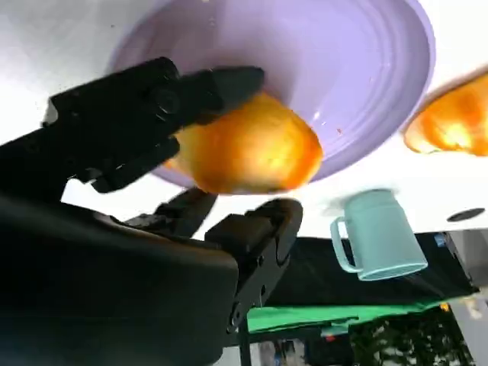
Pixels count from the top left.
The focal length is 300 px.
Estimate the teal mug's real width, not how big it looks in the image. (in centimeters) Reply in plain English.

The span of the teal mug from edge to edge is 9.3 cm.

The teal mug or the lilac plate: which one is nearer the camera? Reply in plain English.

Comparing the teal mug with the lilac plate, the nearer to the camera is the lilac plate.

